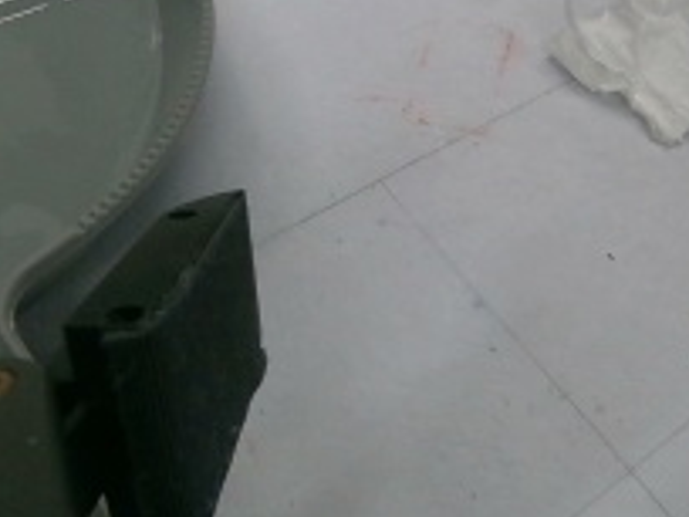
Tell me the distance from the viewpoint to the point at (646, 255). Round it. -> approximately 0.17 metres
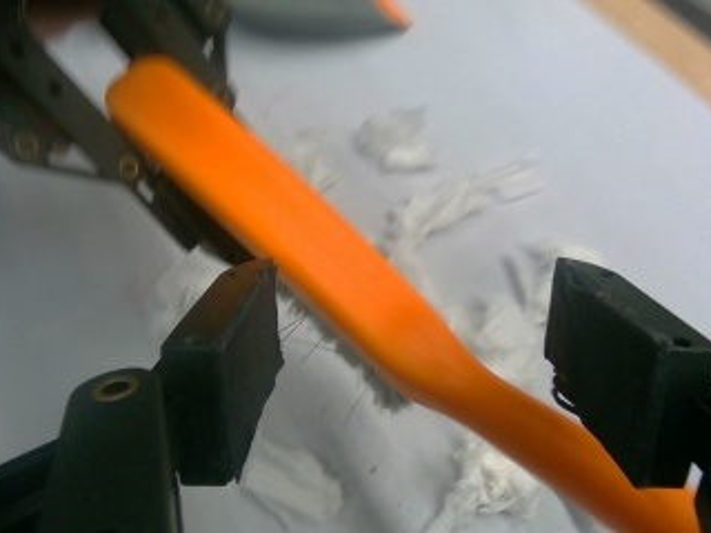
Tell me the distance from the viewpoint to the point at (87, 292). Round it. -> approximately 0.25 metres
